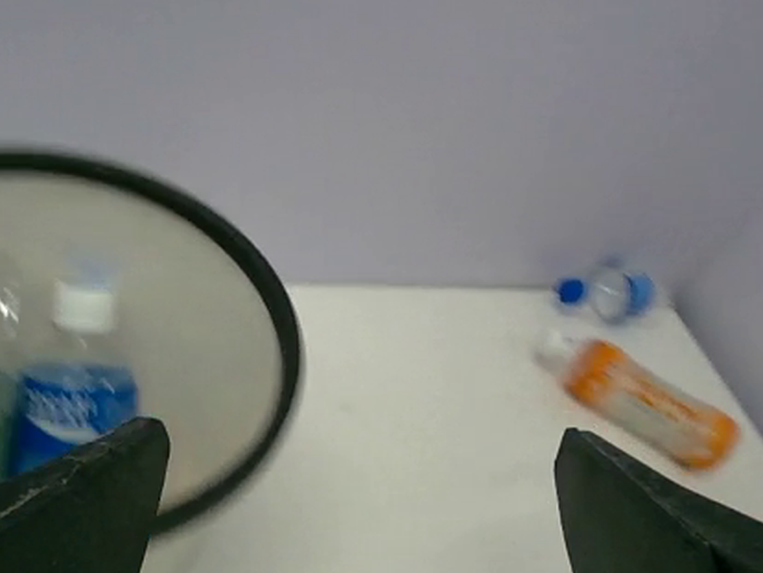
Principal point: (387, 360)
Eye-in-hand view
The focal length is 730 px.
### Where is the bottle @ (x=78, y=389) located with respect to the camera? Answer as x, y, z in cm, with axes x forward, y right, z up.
[35.9, -15.4, -1.5]

